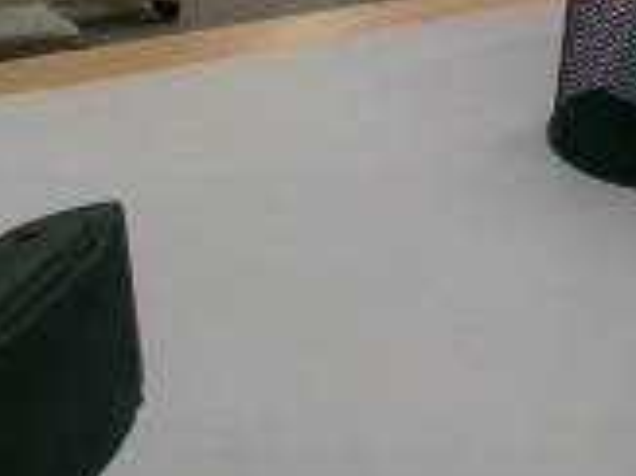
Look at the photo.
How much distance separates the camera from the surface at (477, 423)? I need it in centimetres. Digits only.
22.4
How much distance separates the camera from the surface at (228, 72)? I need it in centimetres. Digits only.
42.1
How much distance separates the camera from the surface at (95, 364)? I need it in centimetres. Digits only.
8.5
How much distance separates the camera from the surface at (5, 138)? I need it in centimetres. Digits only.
36.9
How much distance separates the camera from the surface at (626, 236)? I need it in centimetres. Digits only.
29.1
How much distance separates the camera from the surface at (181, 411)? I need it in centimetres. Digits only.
23.5
